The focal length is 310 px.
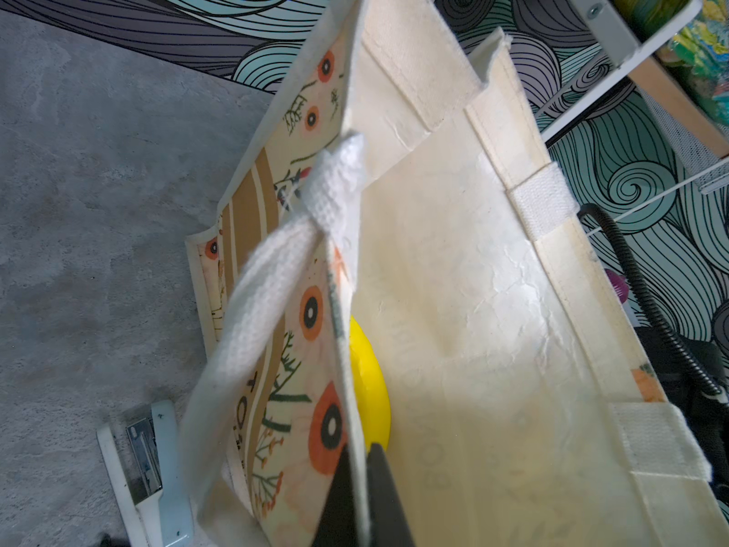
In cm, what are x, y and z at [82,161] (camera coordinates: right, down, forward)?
(-29.9, -11.1, 32.0)

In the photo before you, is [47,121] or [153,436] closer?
[153,436]

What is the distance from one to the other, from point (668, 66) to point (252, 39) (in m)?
0.490

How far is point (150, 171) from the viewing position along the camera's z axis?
352 mm

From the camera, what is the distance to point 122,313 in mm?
284

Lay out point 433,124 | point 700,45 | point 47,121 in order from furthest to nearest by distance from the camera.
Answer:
point 47,121 → point 700,45 → point 433,124

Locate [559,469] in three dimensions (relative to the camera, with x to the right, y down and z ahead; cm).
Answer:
(14.7, 13.9, 23.1)

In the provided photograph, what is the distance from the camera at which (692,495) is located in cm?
18.0

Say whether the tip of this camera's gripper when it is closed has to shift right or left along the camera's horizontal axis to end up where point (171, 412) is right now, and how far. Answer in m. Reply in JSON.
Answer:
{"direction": "left", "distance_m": 0.161}

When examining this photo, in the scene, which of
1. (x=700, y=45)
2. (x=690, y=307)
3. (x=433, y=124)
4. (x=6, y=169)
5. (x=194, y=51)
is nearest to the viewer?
(x=433, y=124)

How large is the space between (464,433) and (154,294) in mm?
326

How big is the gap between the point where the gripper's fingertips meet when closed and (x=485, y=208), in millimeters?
181

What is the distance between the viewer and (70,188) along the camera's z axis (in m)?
0.304

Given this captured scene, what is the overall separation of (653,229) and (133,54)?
3.221ft

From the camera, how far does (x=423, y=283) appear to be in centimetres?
28.2

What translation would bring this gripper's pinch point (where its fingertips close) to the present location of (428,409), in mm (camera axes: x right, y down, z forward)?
(66, 74, 209)

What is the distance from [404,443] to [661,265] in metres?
0.709

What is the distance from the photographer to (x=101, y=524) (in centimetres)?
22.4

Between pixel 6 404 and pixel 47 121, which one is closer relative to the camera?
pixel 6 404

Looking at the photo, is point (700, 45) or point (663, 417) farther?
point (700, 45)

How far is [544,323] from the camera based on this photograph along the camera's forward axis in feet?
0.754

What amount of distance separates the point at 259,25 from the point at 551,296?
0.511m

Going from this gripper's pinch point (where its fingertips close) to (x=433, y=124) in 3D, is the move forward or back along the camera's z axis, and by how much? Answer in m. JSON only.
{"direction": "forward", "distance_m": 0.082}

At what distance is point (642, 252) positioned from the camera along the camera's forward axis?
0.685 m

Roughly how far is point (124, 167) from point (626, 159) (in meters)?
0.943

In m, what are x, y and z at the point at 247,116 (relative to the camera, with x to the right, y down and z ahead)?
(-0.177, -0.221, 0.462)

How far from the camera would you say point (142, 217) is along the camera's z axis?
0.327m
